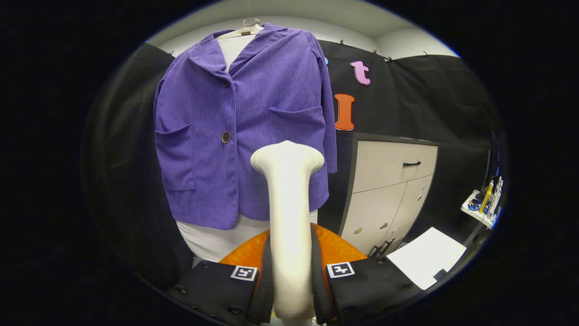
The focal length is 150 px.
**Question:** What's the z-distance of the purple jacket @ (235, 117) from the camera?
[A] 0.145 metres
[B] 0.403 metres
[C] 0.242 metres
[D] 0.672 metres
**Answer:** [C]

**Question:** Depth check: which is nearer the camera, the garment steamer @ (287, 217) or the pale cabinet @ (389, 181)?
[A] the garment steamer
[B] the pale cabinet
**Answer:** [A]

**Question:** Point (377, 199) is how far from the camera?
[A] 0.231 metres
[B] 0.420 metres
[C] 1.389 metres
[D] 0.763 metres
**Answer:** [B]

